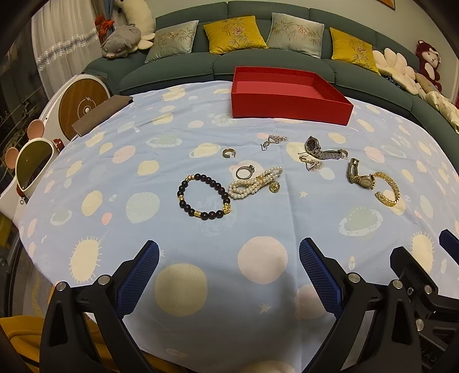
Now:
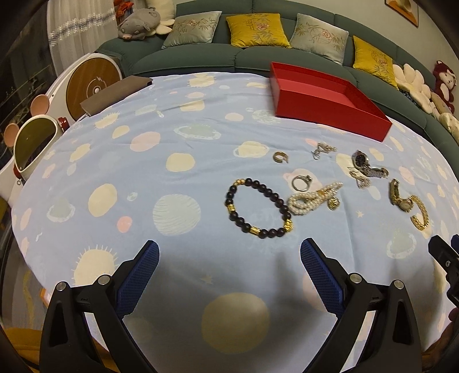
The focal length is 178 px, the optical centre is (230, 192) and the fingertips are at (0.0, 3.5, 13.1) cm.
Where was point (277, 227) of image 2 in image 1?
[216, 210]
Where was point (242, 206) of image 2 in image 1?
[190, 196]
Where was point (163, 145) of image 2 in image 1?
[137, 156]
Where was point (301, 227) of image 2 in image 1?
[240, 209]
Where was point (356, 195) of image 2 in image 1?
[302, 177]
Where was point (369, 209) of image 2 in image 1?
[317, 189]
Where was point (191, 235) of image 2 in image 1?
[151, 221]
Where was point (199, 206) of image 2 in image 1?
[159, 199]
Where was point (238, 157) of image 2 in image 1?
[193, 158]
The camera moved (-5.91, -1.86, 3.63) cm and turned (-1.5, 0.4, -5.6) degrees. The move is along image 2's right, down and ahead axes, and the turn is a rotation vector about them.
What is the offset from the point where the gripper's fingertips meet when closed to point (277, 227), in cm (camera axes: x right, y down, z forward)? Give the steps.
In image 1: (216, 210)
Lens distortion: small
Without the rotation = (216, 210) rotated by (1.5, -0.4, 5.6) degrees = (213, 204)
Parallax in x = 213 - 277 = -64 px
Pixels from centre = 213 - 230 = -17 px
Depth = (focal length × move right - pixels from centre × move ahead) / parallax = (178 × (-5.91) - (-17) × 3.63) / (-64) = (-1051.98 - (-61.71)) / (-64) = -990.27 / (-64) = 15.5 cm
Right of the camera ≈ 4.2 cm
Down from the camera ≈ 3.2 cm
From the fingertips = (right, down, depth) - fingertips = (4.2, 3.2, 15.5) - (0.0, 3.5, 13.1) = (4.2, -0.3, 2.4) cm
Is that point where the fingertips would close? no
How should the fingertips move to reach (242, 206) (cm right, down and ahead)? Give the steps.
In image 1: (190, 196)
Lens distortion: small
Without the rotation = (190, 196) rotated by (1.5, -0.4, 5.6) degrees = (189, 187)
Parallax in x = 189 - 242 = -53 px
Pixels from centre = 189 - 230 = -41 px
Depth = (focal length × move right - pixels from centre × move ahead) / parallax = (178 × (-5.91) - (-41) × 3.63) / (-53) = (-1051.98 - (-148.83)) / (-53) = -903.15 / (-53) = 17.0 cm
Right of the camera = (x - centre x) × depth / focal length = (242 - 230) × 17.0 / 178 = 1.1 cm
Down from the camera = (y - centre y) × depth / focal length = (206 - 192) × 17.0 / 178 = 1.3 cm
From the fingertips = (right, down, depth) - fingertips = (1.1, 1.3, 17.0) - (0.0, 3.5, 13.1) = (1.1, -2.2, 3.9) cm
Is that point where the fingertips would close? no
